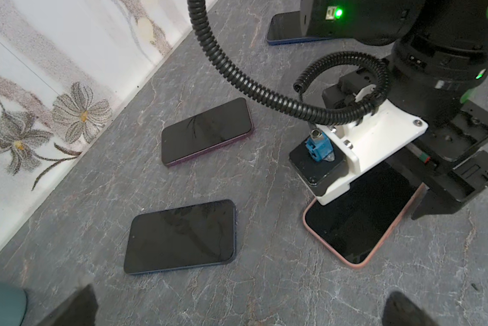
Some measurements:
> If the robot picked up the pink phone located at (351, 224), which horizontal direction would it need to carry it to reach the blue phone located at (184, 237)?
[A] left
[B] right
[A]
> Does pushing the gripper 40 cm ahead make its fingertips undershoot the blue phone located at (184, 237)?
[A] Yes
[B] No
[B]
